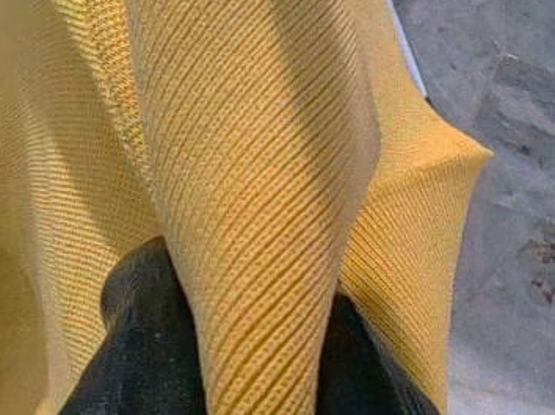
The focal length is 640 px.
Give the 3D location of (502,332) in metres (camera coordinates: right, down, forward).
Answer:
(0.330, 0.186, 0.963)

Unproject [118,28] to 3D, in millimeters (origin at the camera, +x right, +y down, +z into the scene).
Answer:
(-20, -23, 81)

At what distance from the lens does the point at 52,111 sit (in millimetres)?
113

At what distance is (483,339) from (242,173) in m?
0.954

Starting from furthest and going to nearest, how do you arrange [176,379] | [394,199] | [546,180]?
1. [546,180]
2. [394,199]
3. [176,379]

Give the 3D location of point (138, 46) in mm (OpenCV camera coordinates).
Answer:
(-16, -18, 72)

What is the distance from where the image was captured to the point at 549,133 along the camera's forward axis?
1157mm

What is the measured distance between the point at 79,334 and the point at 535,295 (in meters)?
1.009

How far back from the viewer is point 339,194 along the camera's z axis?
0.219 ft

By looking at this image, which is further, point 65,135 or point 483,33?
point 483,33

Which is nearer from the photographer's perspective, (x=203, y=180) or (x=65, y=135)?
(x=203, y=180)

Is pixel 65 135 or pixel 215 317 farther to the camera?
pixel 65 135

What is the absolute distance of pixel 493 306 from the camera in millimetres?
975

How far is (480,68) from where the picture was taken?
115.7 cm

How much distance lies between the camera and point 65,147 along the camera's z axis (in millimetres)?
112

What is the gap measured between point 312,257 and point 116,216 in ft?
0.168

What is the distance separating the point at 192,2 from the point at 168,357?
37mm

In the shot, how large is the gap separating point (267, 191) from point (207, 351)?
0.64 inches

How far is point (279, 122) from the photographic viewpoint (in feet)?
0.213

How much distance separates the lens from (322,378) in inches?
2.37

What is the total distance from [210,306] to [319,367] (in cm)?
1.2

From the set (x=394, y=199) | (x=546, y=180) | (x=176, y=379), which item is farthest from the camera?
(x=546, y=180)

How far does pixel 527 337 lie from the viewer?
3.203 ft
